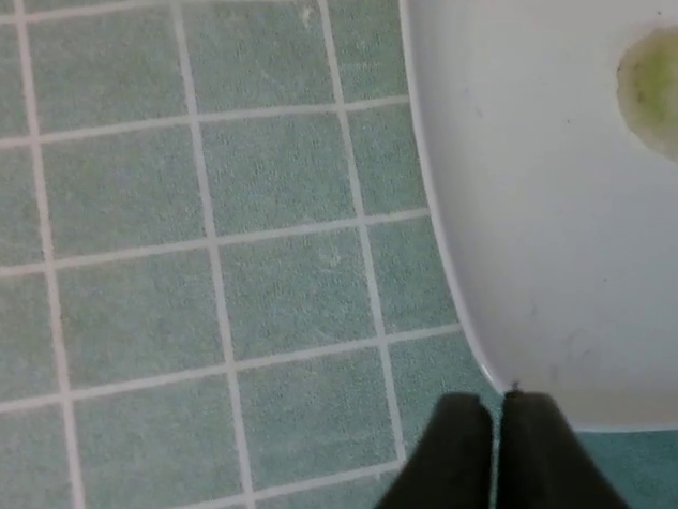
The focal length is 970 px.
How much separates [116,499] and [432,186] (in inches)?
5.06

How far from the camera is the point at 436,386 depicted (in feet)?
1.002

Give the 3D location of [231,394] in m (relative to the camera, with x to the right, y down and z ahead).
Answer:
(-0.032, 0.042, 0.300)

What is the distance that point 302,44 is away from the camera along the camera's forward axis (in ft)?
1.056

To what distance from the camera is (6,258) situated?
0.302 metres

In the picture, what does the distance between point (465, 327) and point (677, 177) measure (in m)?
0.100

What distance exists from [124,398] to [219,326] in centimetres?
3.3

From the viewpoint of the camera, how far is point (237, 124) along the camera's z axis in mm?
314

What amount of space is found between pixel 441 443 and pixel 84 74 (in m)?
0.244

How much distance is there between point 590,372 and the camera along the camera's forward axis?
307 mm

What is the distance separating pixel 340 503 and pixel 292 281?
6.9 cm

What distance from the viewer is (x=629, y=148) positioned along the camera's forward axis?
323mm

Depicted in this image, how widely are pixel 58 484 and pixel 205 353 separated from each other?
0.053 m

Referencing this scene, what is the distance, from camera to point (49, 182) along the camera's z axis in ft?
1.006

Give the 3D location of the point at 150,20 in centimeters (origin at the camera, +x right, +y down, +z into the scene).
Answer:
(-5.9, -7.5, 31.8)

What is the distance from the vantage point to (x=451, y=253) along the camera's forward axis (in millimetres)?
293

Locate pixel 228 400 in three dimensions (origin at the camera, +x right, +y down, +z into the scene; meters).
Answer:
(-0.032, 0.044, 0.299)

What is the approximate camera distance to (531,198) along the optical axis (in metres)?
0.316

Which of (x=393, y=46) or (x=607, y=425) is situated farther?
(x=393, y=46)
